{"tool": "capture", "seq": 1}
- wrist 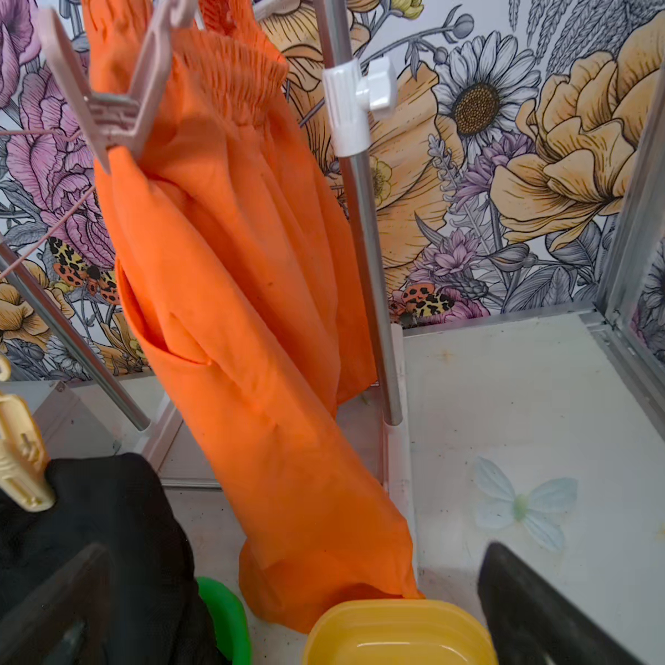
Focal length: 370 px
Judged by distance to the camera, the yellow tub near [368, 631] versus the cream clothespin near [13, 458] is farther.
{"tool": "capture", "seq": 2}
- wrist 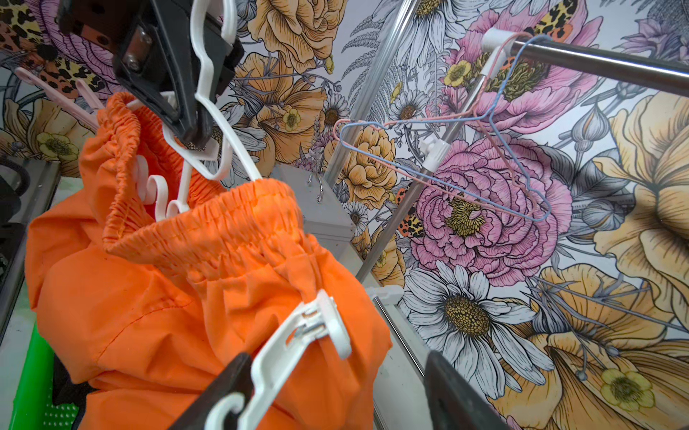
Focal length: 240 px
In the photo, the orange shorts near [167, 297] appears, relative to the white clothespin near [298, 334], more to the left.
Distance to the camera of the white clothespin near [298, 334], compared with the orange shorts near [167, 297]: closer.
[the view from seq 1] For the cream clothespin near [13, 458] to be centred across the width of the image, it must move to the right.
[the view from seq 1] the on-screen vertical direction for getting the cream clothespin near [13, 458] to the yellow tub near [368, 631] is down
